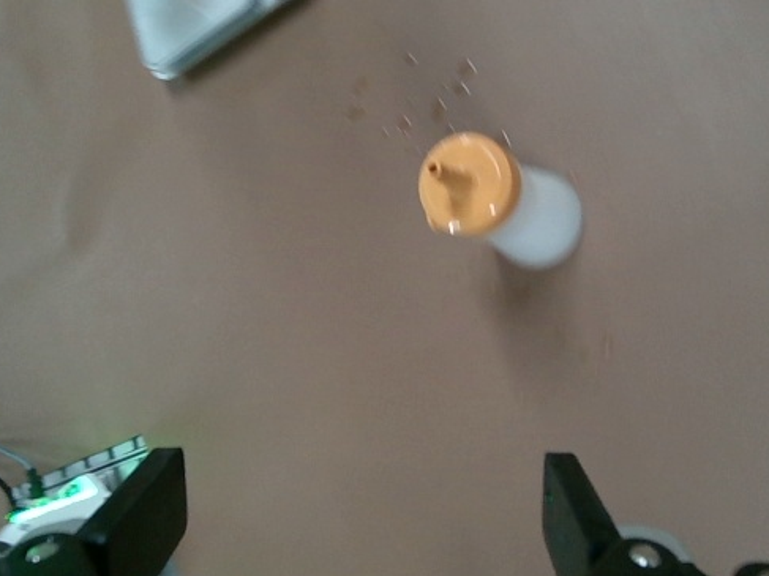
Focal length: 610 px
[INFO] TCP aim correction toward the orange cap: right by 4.4 centimetres, up by 7.5 centimetres
